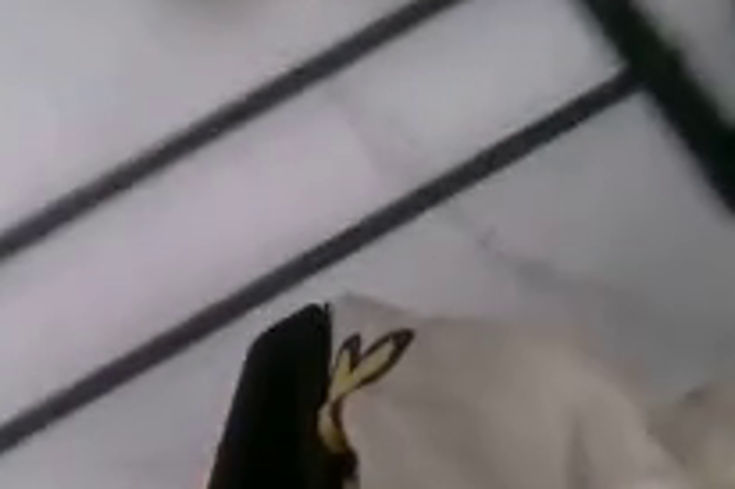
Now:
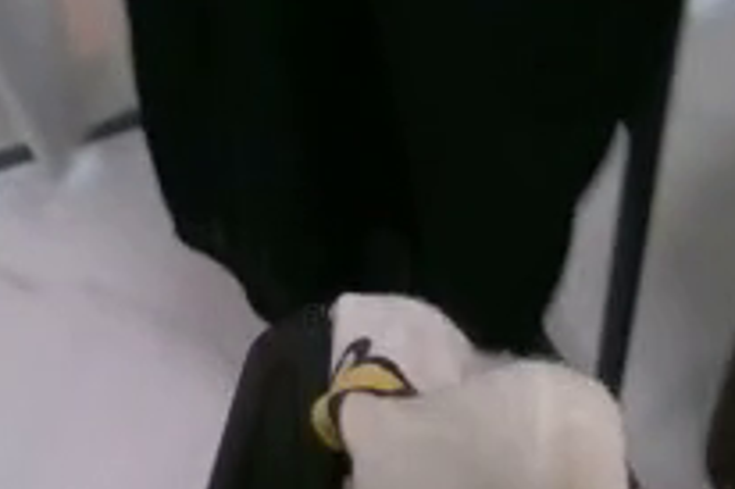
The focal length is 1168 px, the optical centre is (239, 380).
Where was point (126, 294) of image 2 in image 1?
out of view
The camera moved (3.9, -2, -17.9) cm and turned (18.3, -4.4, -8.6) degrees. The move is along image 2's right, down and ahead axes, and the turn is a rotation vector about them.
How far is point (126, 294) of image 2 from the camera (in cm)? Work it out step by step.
Same point in image 1: out of view, so can't triangulate
Depth ≈ 131.3 cm
